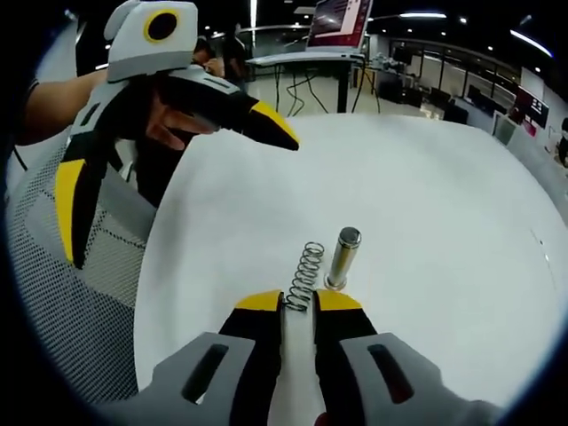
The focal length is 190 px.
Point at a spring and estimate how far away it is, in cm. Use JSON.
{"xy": [304, 280], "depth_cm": 13.1}
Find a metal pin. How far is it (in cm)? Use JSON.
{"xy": [350, 237], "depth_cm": 8.7}
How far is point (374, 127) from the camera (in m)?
0.342
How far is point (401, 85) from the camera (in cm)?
326.5
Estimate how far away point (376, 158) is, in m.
0.249
